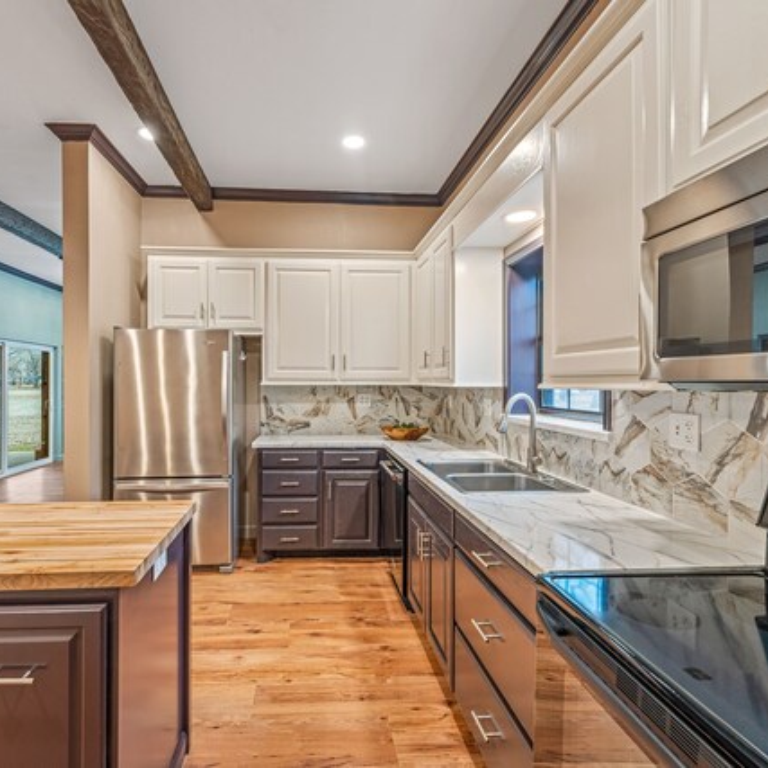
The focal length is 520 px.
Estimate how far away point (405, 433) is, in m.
3.90
